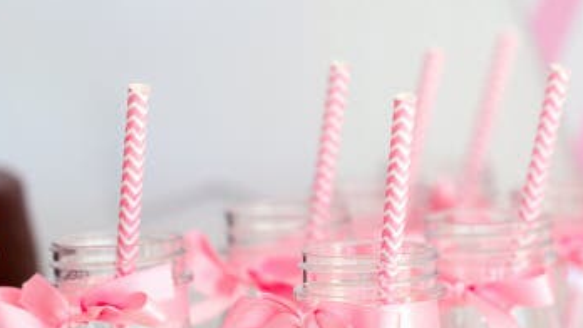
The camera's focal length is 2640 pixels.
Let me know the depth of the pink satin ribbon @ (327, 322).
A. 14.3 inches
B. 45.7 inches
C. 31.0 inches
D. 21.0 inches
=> C
